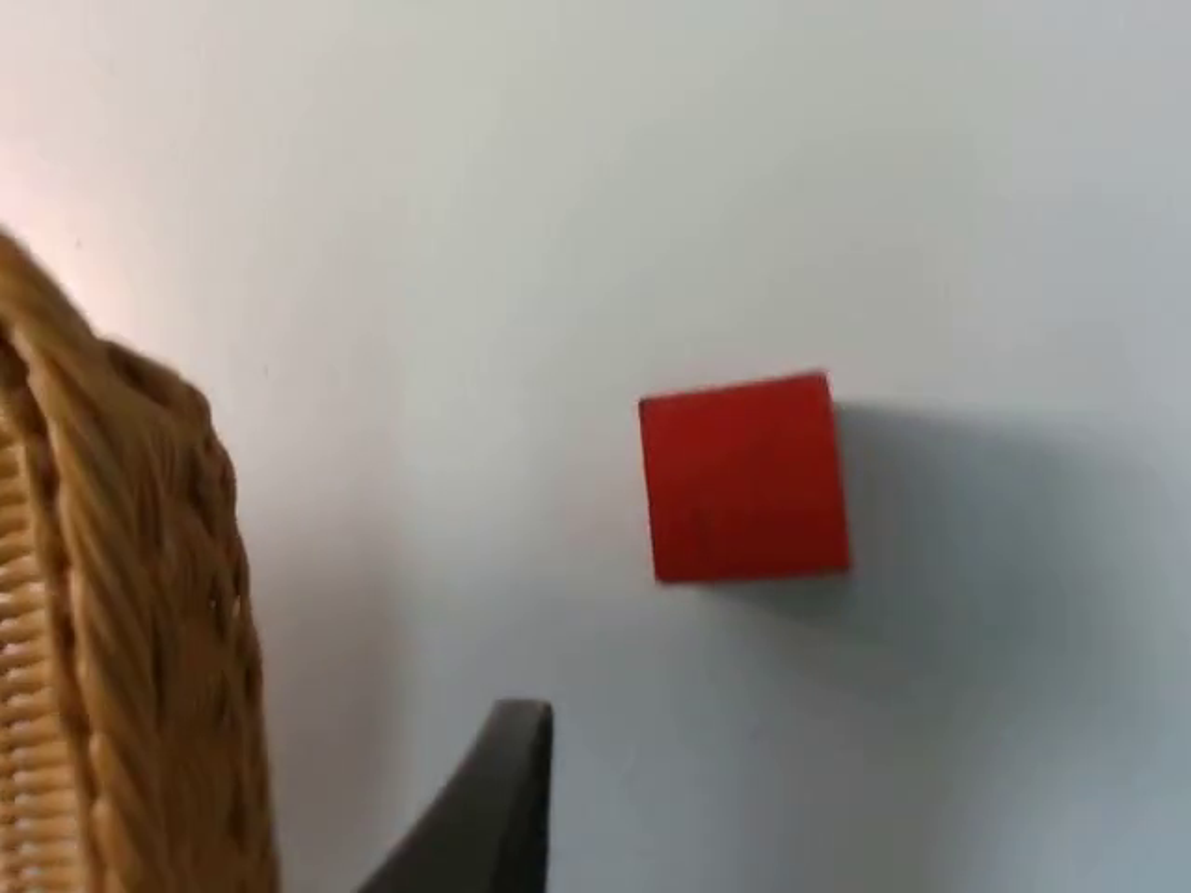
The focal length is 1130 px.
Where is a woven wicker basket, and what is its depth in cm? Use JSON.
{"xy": [112, 633], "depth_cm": 19.7}
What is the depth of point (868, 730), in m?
0.32
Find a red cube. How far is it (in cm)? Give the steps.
Pixel: (745, 477)
Opposite edges: (647, 492), (841, 471)
Size in pixels = √((841 - 647)² + (492 - 471)²) = 195 px
True size ≈ 4.9 cm
Depth = focal length · true size / size in pixels = 1130 · 4.9 / 195 = 28.4 cm
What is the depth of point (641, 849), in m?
0.33
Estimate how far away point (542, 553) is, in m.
0.35
